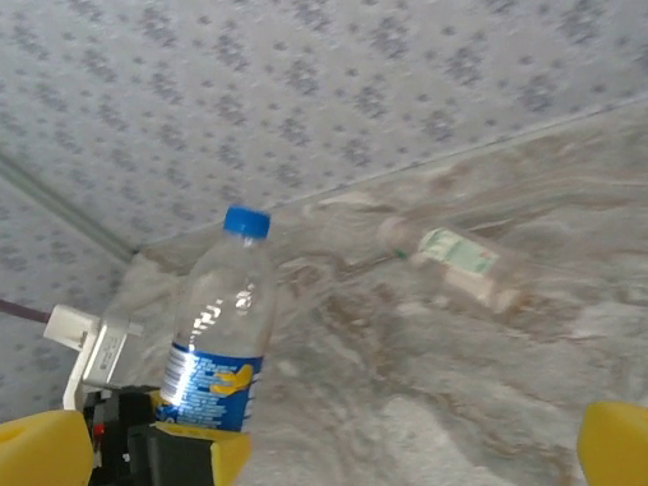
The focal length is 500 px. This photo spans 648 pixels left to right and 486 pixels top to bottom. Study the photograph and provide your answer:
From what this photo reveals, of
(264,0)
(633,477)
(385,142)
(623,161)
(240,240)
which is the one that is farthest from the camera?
(385,142)

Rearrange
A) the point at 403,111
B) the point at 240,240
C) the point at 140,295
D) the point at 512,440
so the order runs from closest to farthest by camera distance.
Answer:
the point at 240,240 < the point at 512,440 < the point at 403,111 < the point at 140,295

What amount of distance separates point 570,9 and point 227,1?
1.124 feet

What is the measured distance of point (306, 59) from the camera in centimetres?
56.3

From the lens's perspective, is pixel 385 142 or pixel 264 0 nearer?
pixel 264 0

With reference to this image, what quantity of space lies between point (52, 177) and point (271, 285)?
0.685 meters

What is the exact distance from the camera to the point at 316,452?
0.472 meters

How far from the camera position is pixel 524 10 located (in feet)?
1.547

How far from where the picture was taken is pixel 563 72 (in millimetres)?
513

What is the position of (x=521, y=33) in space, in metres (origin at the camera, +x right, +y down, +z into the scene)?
(0.196, -0.209, 0.490)

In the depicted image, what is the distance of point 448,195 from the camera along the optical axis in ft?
1.880

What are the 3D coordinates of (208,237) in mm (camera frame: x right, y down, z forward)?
(-190, -8, 823)

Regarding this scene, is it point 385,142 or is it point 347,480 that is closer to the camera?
point 347,480

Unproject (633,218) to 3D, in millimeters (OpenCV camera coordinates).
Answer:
(271, -21, 431)

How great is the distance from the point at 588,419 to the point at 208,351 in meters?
0.252

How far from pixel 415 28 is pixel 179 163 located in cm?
40.9

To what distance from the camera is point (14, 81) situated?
2.233 feet

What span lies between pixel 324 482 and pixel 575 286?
28.2cm

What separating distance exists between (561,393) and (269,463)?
28.2 cm

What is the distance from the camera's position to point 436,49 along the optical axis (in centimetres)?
52.2

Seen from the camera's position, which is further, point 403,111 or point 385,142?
point 385,142

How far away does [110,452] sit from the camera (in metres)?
0.289

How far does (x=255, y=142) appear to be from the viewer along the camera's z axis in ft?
2.242
